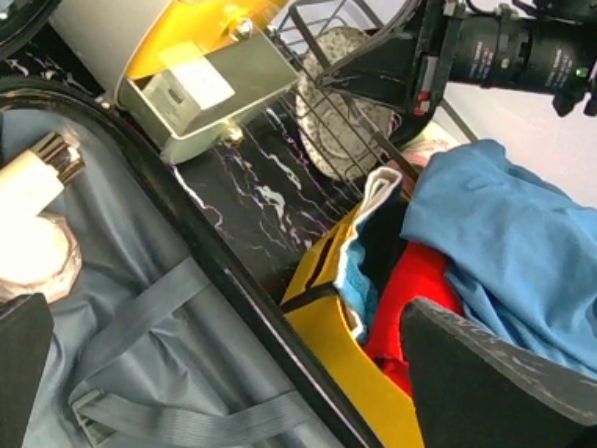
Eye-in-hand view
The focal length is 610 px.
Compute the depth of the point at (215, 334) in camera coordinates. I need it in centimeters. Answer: The camera is 41.6 centimetres from the point at (215, 334).
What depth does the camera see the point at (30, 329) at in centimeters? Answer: 13.1 centimetres or so.
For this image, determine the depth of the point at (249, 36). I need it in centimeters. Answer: About 58.0 centimetres.
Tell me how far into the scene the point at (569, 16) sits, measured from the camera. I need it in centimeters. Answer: Depth: 46.4 centimetres.
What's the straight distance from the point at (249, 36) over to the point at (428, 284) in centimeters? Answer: roughly 28.8 centimetres
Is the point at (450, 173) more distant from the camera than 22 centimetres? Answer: Yep
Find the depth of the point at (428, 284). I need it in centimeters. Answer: Approximately 46.6 centimetres.
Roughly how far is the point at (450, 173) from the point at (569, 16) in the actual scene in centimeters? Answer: About 13.9 centimetres, straight-line.
